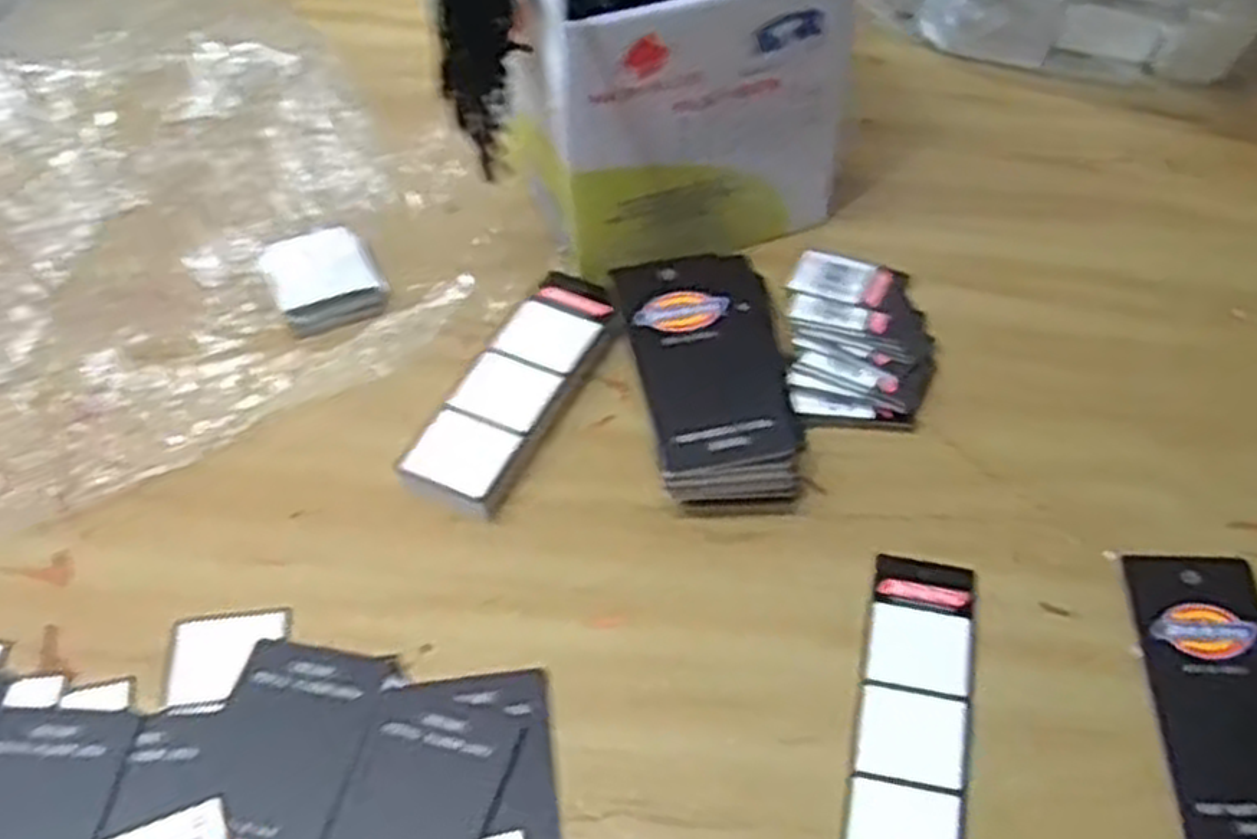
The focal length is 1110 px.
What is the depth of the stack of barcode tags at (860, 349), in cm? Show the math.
Edge pixels: (856, 259), (856, 426)
True size ~ 7.2 cm
Apparent size = 426 - 259 = 167 px
Distance = focal length * true size / apparent size = 1110 * 7.2 / 167 = 47.9 cm
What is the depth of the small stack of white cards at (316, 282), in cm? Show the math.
Edge pixels: (271, 296), (375, 262)
True size ~ 4.7 cm
Apparent size = sqrt((375 - 271)**2 + (296 - 262)**2) = 109 px
Distance = focal length * true size / apparent size = 1110 * 4.7 / 109 = 47.9 cm
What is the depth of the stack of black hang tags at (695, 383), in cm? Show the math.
Edge pixels: (685, 258), (746, 506)
True size ~ 10.4 cm
Apparent size = sqrt((746 - 685)**2 + (506 - 258)**2) = 255 px
Distance = focal length * true size / apparent size = 1110 * 10.4 / 255 = 45.3 cm
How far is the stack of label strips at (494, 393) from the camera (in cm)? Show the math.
Edge pixels: (598, 287), (437, 496)
True size ~ 10.6 cm
Apparent size = sqrt((598 - 437)**2 + (496 - 287)**2) = 264 px
Distance = focal length * true size / apparent size = 1110 * 10.6 / 264 = 44.6 cm
